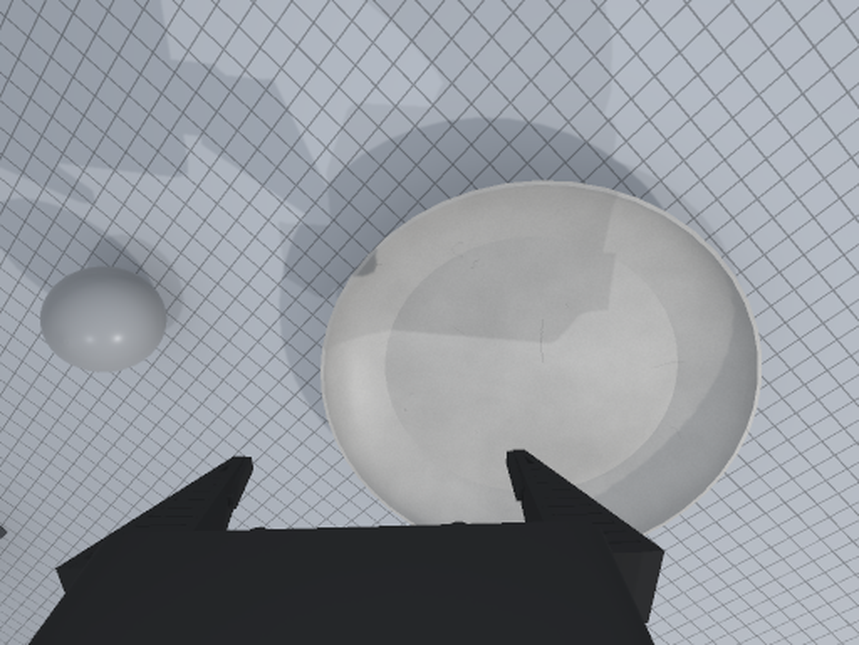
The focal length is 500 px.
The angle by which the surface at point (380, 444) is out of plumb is 58°.
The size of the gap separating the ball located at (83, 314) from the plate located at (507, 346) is 63 mm.
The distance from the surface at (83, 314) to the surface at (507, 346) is 149 mm.
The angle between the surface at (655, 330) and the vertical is 90°.
